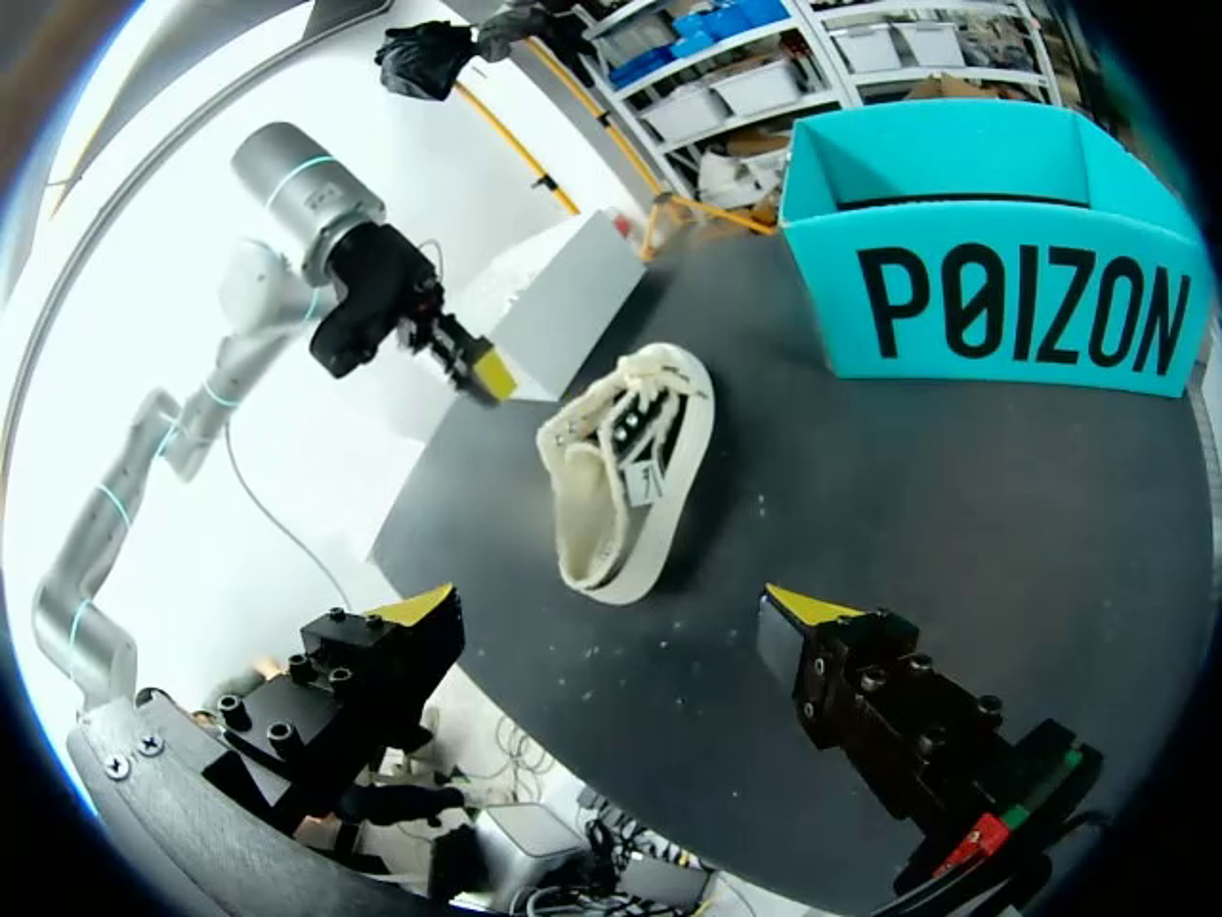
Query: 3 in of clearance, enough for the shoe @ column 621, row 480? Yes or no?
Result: No.
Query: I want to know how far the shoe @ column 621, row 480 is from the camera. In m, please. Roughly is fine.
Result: About 0.30 m.
